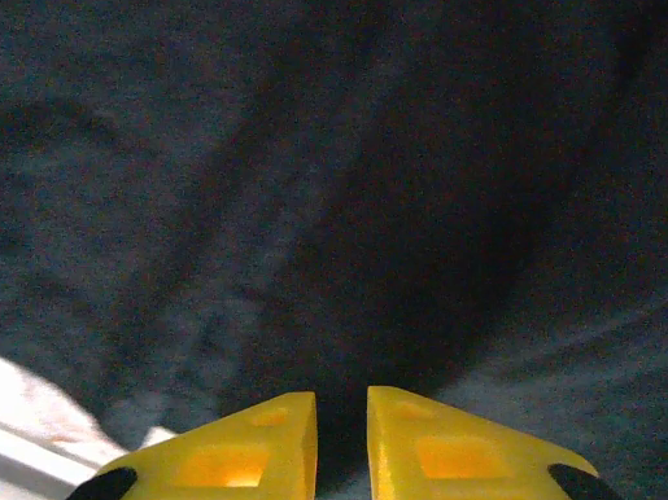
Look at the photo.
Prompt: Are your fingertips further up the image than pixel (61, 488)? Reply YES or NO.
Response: YES

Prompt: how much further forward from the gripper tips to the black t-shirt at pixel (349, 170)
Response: around 2.5 cm

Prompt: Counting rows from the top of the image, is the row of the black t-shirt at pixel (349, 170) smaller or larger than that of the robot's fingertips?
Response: smaller

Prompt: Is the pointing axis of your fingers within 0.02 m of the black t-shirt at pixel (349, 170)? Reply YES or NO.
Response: NO

